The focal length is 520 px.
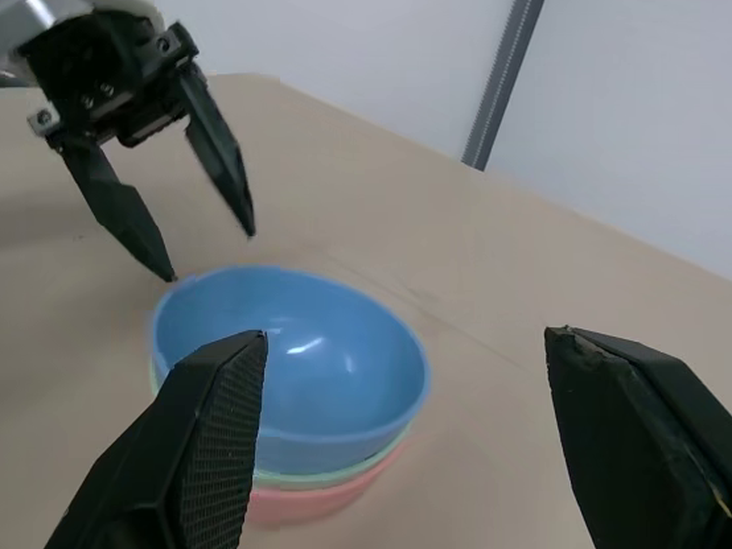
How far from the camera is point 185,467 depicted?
0.060 m

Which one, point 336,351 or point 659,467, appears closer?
point 659,467

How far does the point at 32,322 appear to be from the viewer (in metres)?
0.314

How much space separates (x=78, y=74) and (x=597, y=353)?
0.230 m

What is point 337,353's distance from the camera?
1.001ft

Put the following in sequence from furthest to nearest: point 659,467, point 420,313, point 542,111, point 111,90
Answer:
point 542,111 → point 420,313 → point 111,90 → point 659,467

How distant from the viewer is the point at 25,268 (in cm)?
35.8

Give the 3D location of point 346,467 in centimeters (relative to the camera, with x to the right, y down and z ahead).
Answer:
(-0.8, 8.3, 22.2)

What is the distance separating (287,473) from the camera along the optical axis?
0.696 feet

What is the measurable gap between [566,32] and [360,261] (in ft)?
2.267

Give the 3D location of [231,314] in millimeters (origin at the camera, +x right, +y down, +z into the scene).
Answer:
(-73, 22, 282)

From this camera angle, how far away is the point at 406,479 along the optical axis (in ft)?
0.908

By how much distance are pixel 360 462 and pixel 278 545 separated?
0.055 metres

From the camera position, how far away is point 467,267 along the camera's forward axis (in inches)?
20.00

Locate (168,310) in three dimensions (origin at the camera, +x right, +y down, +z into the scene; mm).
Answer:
(-89, 16, 234)

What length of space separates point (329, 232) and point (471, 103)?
0.606 m

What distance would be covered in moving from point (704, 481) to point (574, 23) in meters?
1.006

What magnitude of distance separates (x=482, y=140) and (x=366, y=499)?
2.747 feet

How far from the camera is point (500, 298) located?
0.471 meters

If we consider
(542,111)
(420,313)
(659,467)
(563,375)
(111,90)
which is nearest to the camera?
(659,467)

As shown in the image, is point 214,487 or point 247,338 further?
point 247,338

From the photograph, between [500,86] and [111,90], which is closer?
[111,90]

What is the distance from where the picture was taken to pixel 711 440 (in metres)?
0.061
